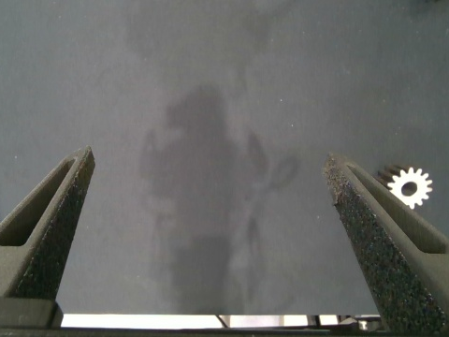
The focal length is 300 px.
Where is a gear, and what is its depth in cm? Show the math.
Location: (406, 183)
Endpoints: (390, 167), (428, 198)
Size in pixels = sqrt((428 - 390)^2 + (198 - 167)^2) = 49 px
True size ≈ 4.5 cm
Depth = focal length * true size / size in pixels = 300 * 4.5 / 49 = 27.6 cm
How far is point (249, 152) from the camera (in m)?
0.318
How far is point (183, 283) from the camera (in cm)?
35.8
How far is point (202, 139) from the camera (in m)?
0.317
